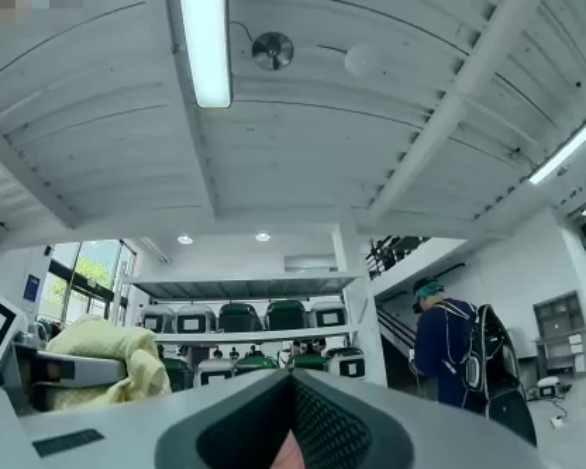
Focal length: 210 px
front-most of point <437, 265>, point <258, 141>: point <258, 141>
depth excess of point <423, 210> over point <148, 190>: 71 centimetres
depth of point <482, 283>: 355 centimetres
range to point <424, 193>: 246 centimetres
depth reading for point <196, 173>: 172 centimetres
